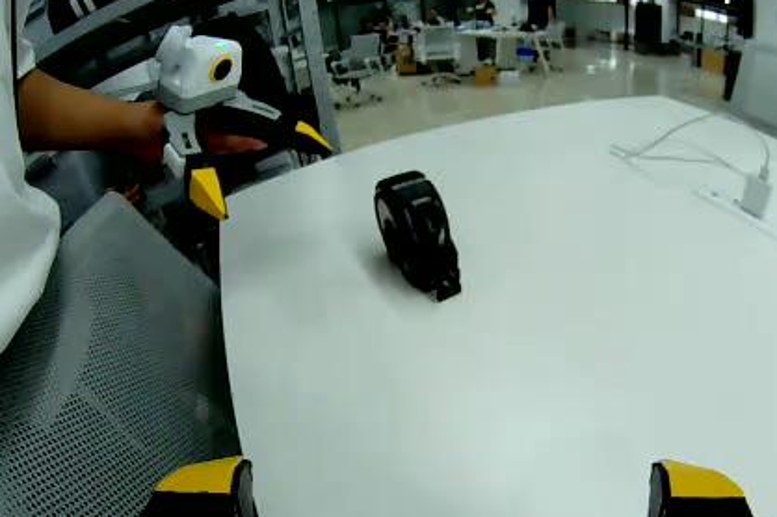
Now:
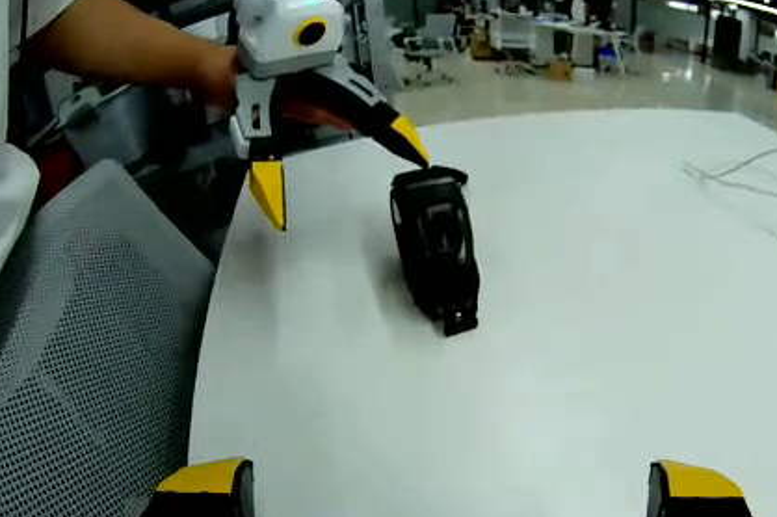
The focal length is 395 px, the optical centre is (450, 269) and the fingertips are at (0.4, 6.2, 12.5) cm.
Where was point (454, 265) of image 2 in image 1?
[435, 246]
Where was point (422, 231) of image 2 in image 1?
[410, 220]
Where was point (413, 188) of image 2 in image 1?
[398, 188]
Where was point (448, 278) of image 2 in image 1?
[432, 256]
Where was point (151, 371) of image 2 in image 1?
[178, 383]
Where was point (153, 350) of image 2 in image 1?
[177, 365]
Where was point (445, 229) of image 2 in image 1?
[428, 216]
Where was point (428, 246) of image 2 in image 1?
[415, 232]
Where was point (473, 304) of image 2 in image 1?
[456, 273]
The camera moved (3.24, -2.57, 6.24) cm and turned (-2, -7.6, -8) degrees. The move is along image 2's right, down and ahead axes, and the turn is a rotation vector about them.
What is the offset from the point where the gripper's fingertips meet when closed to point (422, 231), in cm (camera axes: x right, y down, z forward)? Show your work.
Match in image 1: (410, 220)
Lens distortion: small
Without the rotation = (410, 220) rotated by (2, 7.6, 8) degrees = (470, 205)
Shift in x = 470 − 422 = 48 px
Pixels from centre = 470 − 450 = 20 px
Depth = (focal length × move right − pixels from centre × move ahead) ÷ shift = (395 × 3.24 − 20 × 6.24) ÷ 48 = (1279.8 − 124.8) ÷ 48 = 1155 ÷ 48 = 24.1 cm
Right of the camera = (x − centre x) × depth ÷ focal length = (422 − 450) × 24.1 ÷ 395 = -1.7 cm
Down from the camera = (y − centre y) × depth ÷ focal length = (231 − 269) × 24.1 ÷ 395 = -2.3 cm
From the fingertips = (right, down, depth) − fingertips = (-1.7, -2.3, 24.1) − (0.4, 6.2, 12.5) = (-2.1, -8.5, 11.6) cm
Between the fingers? no
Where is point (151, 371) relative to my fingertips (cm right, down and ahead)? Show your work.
Match in image 1: (178, 383)
Lens distortion: too large to triangulate
Depth ≈ 22.9 cm
Right of the camera ≈ -22.7 cm
Down from the camera ≈ 7.7 cm
From the fingertips = (right, down, depth) − fingertips = (-22.7, 7.7, 22.9) − (0.4, 6.2, 12.5) = (-23.1, 1.5, 10.4) cm
Between the fingers? no
